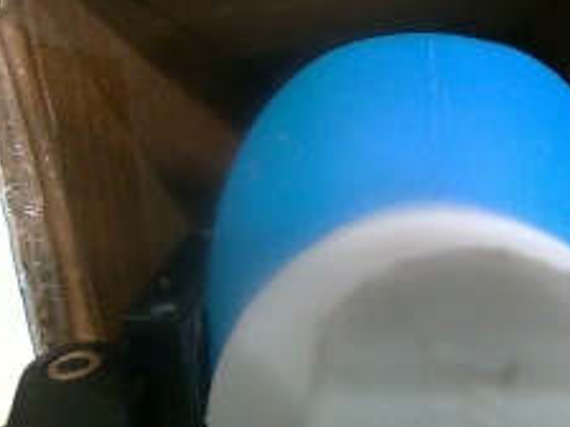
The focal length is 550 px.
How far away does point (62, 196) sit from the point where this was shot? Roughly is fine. 8 centimetres.
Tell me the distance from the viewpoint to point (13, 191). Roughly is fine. 7 centimetres.
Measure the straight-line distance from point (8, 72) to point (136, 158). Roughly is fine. 3 centimetres.
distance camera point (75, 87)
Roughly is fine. 8 centimetres.
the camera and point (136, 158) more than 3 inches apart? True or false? True.
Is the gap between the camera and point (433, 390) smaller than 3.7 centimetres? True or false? False.
